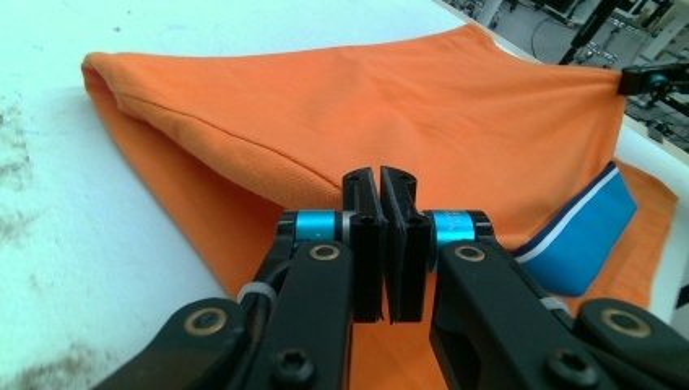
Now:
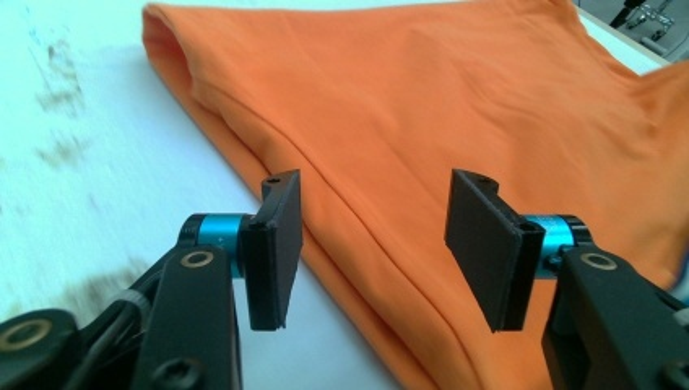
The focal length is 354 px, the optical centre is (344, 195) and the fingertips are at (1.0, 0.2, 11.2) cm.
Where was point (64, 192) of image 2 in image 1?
[2, 272]
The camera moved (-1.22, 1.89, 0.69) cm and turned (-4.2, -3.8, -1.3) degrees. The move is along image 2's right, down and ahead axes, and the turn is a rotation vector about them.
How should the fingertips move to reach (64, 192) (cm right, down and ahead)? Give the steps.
Match in image 1: (2, 272)
Lens distortion: small
Corrected for the turn = (2, 272) rotated by (4.2, 3.8, 1.3) degrees = (47, 235)
Parallax in y = 235 - 192 = 43 px
Pixels from centre = 235 - 195 = 40 px
Depth = (focal length * move down - pixels from centre * move ahead) / parallax = (354 * 1.89 - 40 * 0.69) / 43 = (669.06 - 27.6) / 43 = 641.46 / 43 = 14.9 cm
Right of the camera ~ -12.0 cm
Down from the camera ~ -0.1 cm
From the fingertips = (right, down, depth) - fingertips = (-12.0, -0.1, 14.9) - (1.0, 0.2, 11.2) = (-13.0, -0.3, 3.7) cm
If I closed now, would that point be between the fingertips? no
